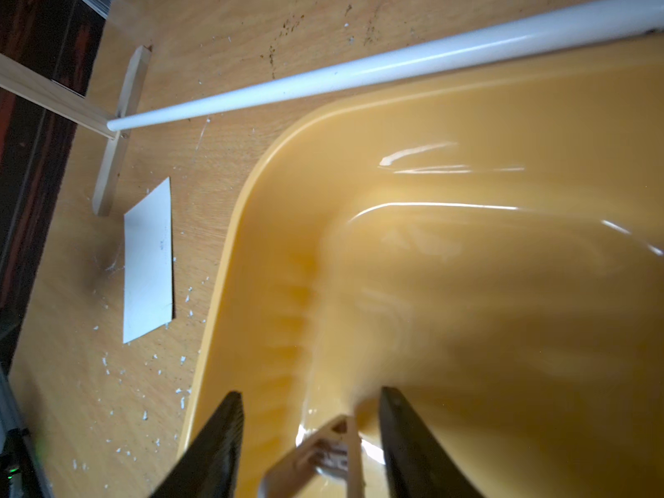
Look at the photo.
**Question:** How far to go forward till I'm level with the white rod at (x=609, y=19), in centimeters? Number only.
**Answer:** 6.3

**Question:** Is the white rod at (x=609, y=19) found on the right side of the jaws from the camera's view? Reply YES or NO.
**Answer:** YES

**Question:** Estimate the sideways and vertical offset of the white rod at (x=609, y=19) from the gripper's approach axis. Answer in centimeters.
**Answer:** right: 10.9; up: 11.2

